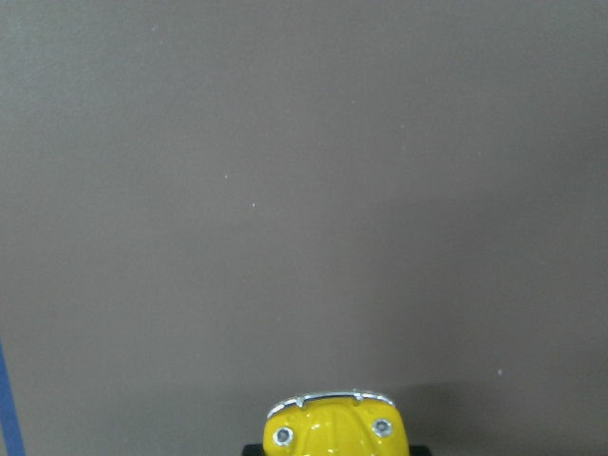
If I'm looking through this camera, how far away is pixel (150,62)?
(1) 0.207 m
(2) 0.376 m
1
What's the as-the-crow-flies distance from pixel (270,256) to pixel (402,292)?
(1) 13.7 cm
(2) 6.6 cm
2
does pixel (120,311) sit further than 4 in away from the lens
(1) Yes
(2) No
1
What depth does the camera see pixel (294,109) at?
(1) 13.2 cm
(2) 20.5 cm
2
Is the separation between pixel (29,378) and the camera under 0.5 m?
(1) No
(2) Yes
2
